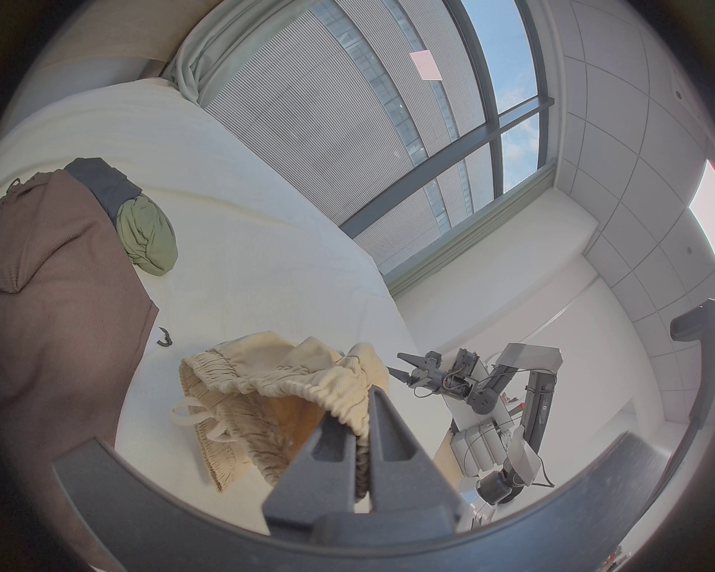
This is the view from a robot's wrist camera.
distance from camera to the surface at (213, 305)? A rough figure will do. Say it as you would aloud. twenty-seven centimetres
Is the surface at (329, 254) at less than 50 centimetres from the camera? no
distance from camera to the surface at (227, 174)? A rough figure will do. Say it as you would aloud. forty-nine centimetres
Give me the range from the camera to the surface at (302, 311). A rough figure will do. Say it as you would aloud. forty-seven centimetres
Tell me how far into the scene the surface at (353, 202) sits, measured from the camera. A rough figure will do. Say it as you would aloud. one hundred forty-five centimetres
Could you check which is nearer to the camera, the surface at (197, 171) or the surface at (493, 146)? the surface at (197, 171)
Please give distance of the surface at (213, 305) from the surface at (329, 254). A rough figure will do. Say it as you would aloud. sixty-three centimetres
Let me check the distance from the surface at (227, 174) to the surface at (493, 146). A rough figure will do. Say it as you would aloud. two hundred two centimetres
